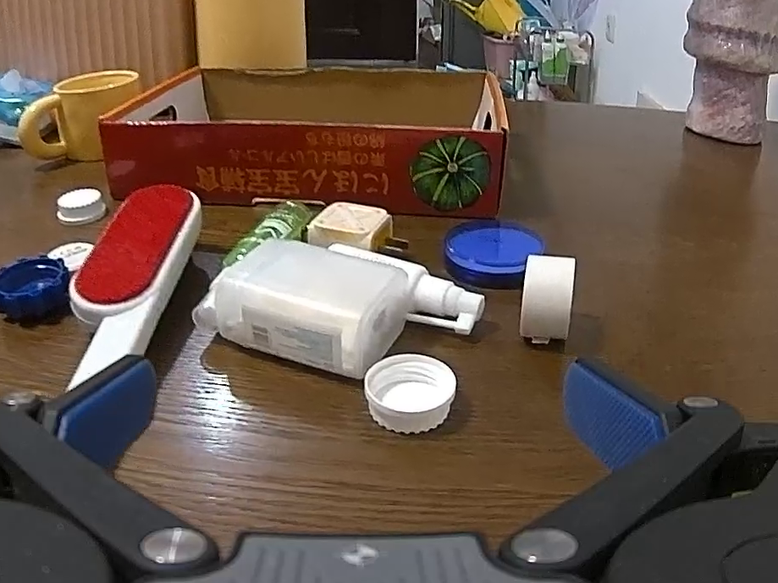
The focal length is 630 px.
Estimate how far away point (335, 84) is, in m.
0.677
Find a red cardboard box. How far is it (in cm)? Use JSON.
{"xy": [395, 139], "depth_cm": 45.6}
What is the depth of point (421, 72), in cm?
65.6
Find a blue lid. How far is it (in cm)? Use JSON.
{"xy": [485, 253], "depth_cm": 39.4}
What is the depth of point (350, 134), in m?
0.458
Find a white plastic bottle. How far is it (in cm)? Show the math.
Location: (301, 303)
Edges: (217, 277), (400, 331)
Apparent size = √((400 − 217)² + (331 − 277)²) = 191 px
Actual size ≈ 9.7 cm
Depth = focal length × actual size / apparent size = 630 × 9.7 / 191 = 32.0 cm
